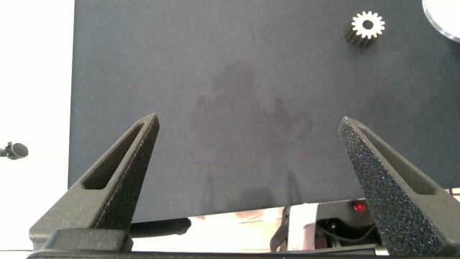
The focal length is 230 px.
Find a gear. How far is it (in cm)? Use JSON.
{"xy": [366, 28], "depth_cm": 33.0}
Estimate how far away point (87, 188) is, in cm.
7.8
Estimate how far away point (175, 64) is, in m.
0.35
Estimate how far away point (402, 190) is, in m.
0.08
